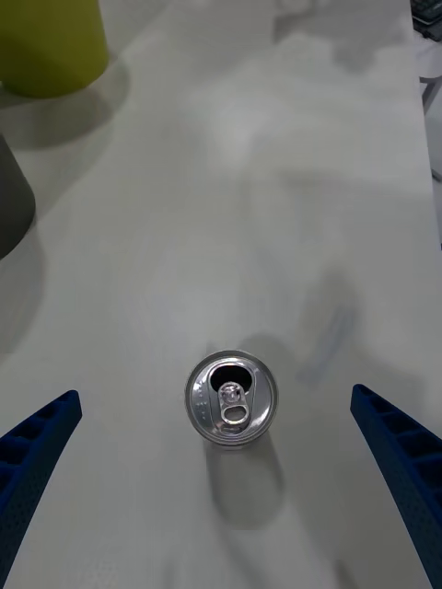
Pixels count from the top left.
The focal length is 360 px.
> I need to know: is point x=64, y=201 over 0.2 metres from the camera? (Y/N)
Y
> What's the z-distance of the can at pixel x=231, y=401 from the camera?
0.200 metres
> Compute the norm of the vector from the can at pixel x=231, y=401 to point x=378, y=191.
0.306 metres
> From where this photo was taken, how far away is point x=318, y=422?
0.288 metres
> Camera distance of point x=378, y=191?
0.391 metres
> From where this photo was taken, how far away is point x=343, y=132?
0.434 metres
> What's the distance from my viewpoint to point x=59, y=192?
0.407 metres
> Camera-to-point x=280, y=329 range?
0.325 metres
